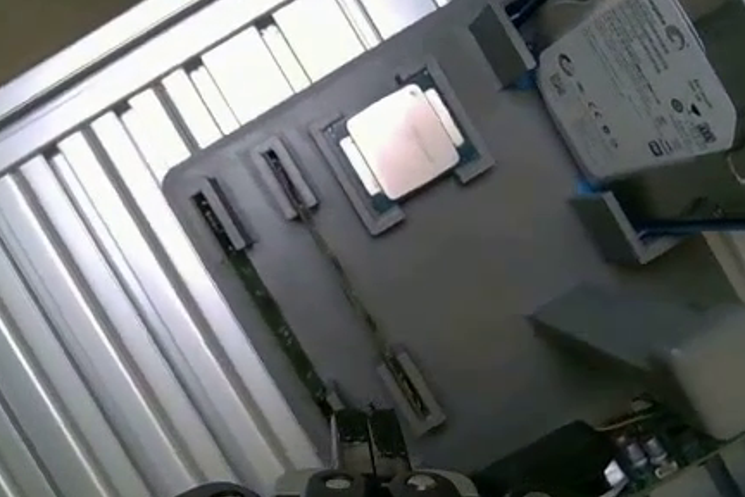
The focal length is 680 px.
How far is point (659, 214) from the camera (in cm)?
26.8
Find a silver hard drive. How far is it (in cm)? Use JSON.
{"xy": [657, 92], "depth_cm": 22.3}
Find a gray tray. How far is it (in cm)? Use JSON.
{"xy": [502, 264], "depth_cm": 31.5}
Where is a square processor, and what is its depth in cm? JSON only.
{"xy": [409, 142], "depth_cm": 30.1}
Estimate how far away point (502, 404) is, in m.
0.316
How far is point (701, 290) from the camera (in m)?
0.315
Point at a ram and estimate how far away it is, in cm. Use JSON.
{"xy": [280, 320], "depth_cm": 30.9}
